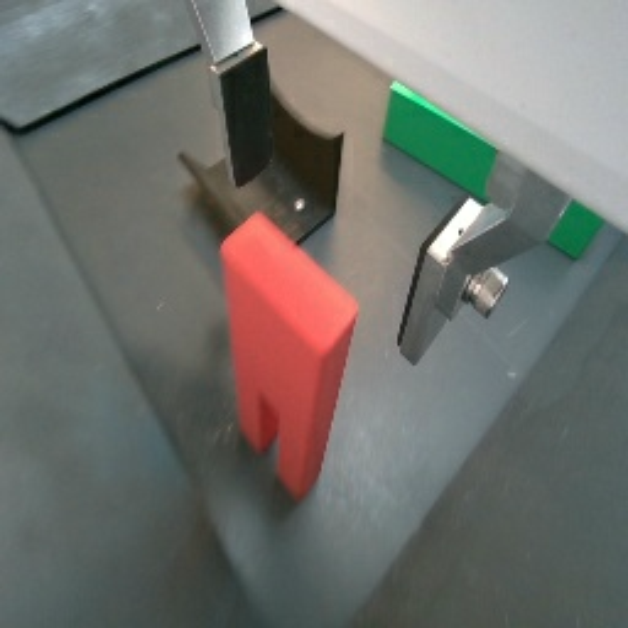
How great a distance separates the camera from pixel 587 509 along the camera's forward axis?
0.692 feet

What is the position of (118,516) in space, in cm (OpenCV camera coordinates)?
(-10.9, 8.8, 21.9)

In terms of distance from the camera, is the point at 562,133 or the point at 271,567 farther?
the point at 271,567

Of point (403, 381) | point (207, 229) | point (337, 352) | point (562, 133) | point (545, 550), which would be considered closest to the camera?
point (562, 133)

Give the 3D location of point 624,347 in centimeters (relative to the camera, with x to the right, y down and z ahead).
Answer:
(23.7, 1.9, 28.3)

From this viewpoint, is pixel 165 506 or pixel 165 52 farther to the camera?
pixel 165 52

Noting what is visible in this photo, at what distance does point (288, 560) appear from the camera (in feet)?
0.849

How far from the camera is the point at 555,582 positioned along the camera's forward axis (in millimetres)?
193

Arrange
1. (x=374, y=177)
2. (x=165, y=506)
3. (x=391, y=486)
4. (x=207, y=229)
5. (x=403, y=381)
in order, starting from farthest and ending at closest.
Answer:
(x=374, y=177)
(x=207, y=229)
(x=403, y=381)
(x=391, y=486)
(x=165, y=506)

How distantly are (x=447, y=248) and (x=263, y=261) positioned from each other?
0.092 m

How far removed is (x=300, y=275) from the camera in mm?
173

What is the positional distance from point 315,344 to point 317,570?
0.155 metres

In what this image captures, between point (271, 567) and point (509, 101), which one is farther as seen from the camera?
point (271, 567)

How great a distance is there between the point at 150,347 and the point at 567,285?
39.1cm

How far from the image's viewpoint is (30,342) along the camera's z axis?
260 mm

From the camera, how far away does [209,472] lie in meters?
0.282

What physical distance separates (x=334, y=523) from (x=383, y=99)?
0.393 meters

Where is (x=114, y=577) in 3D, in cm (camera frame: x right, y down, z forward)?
(-10.1, 10.3, 19.8)

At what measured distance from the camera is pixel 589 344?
0.995 ft

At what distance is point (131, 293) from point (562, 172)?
1.140 feet

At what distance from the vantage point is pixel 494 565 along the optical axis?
0.215m

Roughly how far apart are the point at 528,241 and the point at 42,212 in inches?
16.31

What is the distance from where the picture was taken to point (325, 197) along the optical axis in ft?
1.269
